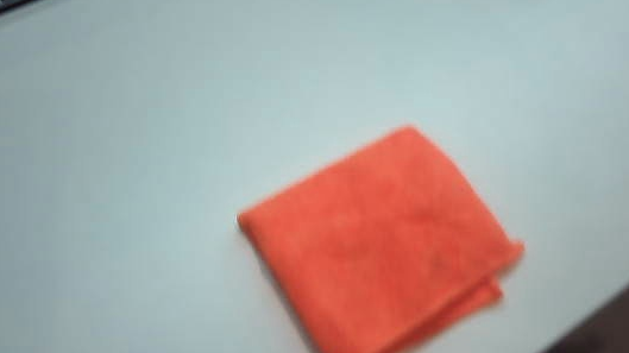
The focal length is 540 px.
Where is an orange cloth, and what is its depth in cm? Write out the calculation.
Pixel: (384, 247)
Opposite edges: (288, 303), (478, 195)
Span in the image = sqrt((478 - 288)^2 + (303 - 195)^2) = 219 px
True span: about 15.7 cm
Distance = focal length * true span / span in the image = 540 * 15.7 / 219 = 38.7 cm
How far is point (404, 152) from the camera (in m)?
0.42
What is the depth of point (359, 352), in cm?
33.0
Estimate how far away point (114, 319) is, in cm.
37.3
